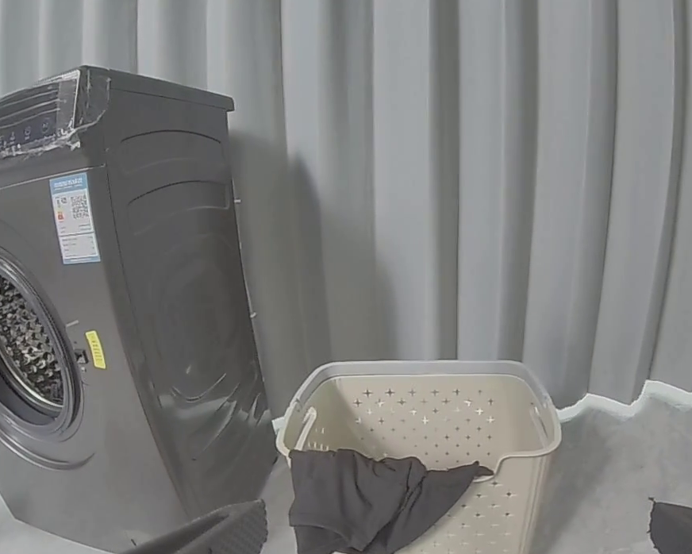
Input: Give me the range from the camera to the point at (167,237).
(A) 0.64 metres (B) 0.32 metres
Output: A
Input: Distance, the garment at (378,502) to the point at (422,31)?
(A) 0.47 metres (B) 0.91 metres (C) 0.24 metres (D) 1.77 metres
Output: B
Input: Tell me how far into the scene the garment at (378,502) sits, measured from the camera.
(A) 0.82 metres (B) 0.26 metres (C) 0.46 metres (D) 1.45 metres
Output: C
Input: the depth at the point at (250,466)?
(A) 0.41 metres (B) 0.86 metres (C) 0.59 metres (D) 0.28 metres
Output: B
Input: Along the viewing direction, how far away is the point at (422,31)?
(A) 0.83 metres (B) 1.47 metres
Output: A
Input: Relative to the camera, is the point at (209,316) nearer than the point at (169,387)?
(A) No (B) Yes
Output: A
